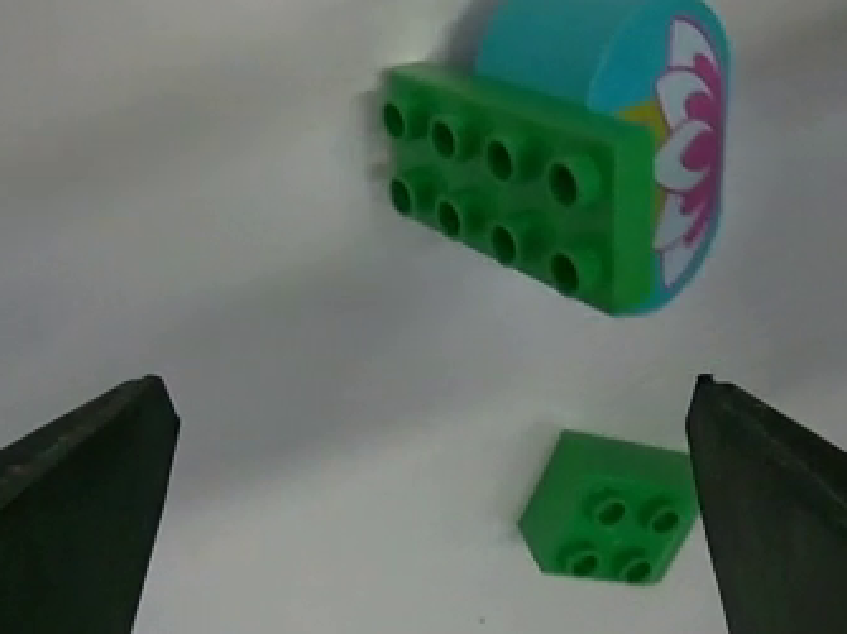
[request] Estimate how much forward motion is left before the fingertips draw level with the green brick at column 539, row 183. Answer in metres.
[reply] 0.041
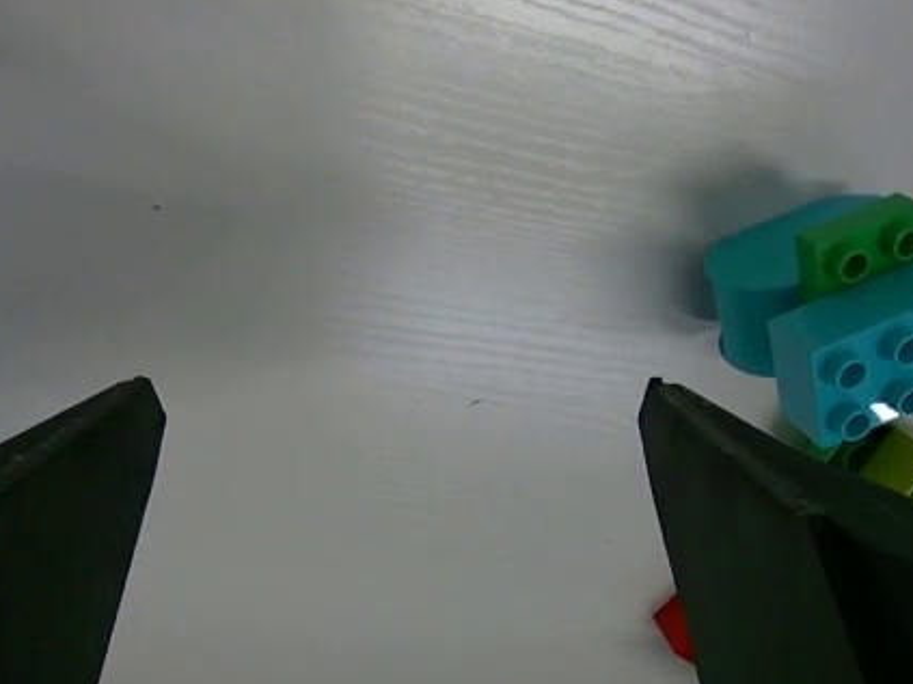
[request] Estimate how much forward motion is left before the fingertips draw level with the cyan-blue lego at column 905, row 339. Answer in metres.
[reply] 0.040
